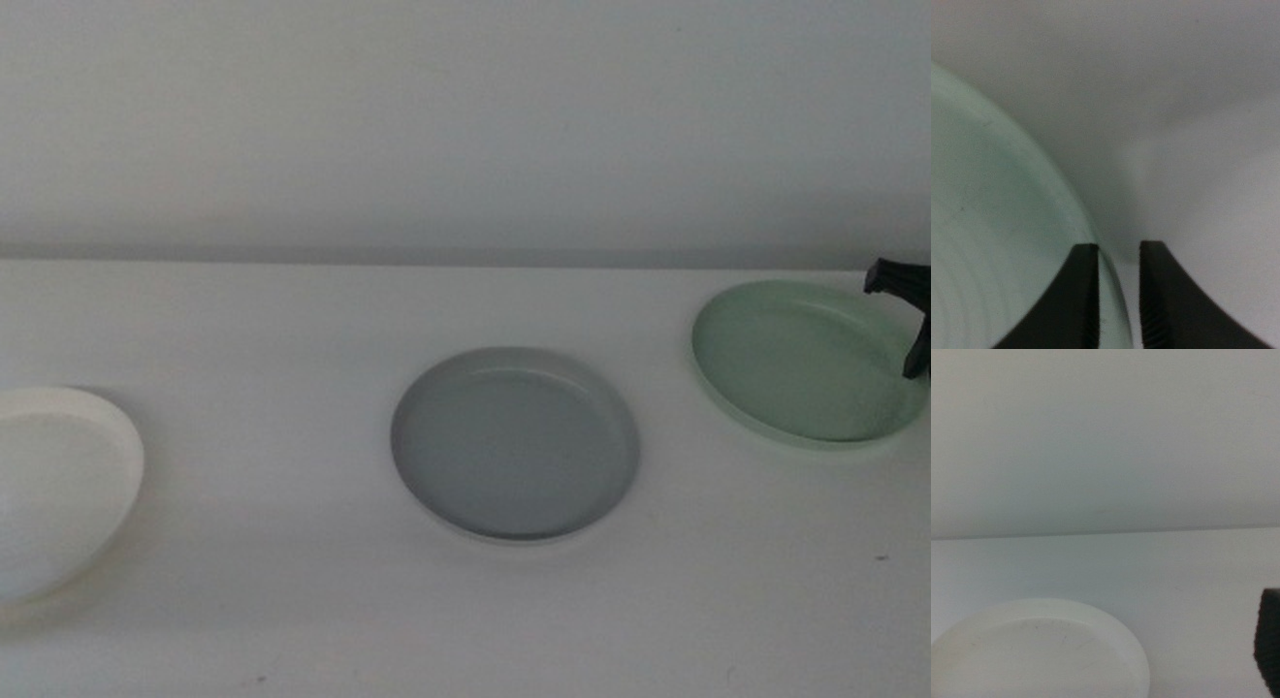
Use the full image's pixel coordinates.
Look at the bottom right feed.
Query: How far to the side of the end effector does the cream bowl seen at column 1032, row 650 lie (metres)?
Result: 0.034 m to the left.
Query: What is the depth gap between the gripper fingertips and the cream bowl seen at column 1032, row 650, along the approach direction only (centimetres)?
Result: Approx. 21.8 cm.
